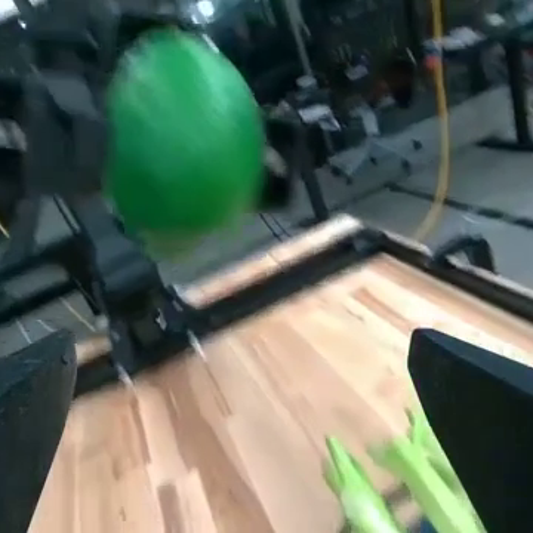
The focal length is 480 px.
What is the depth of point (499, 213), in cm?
236.3
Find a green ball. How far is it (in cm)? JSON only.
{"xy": [187, 145], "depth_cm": 17.4}
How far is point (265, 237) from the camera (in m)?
3.119
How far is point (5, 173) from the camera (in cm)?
24.9
